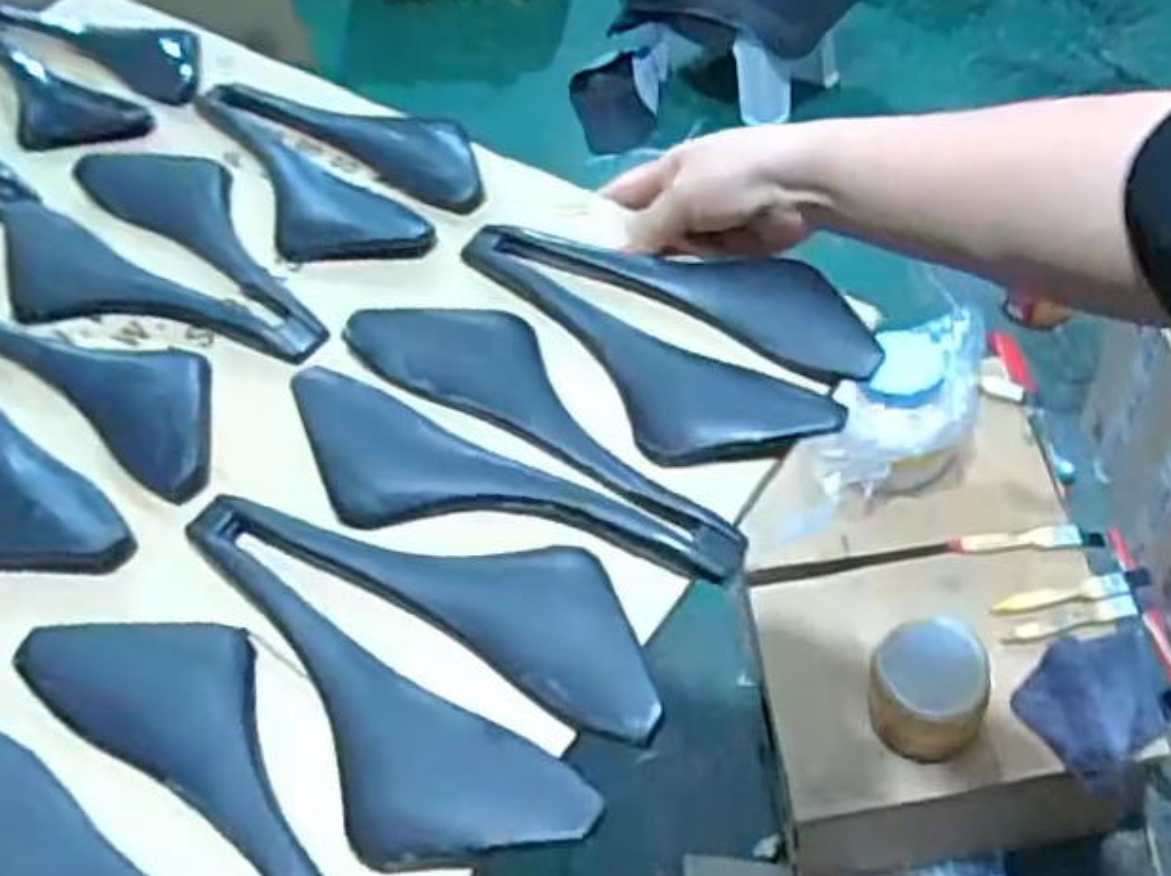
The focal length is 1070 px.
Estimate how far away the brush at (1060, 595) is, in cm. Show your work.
Edge pixels: (992, 610), (1148, 577)
Actual size across the view ≈ 16.2 cm
Apparent size = √((1148 - 992)² + (610 - 577)²) = 159 px
Distance from the camera = focal length · actual size / apparent size = 1070 · 16.2 / 159 = 109.0 cm
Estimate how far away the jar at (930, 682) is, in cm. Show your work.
Edge pixels: (929, 618), (929, 763)
Actual size across the view ≈ 13.3 cm
Apparent size = 763 - 618 = 145 px
Distance from the camera = focal length · actual size / apparent size = 1070 · 13.3 / 145 = 98.1 cm
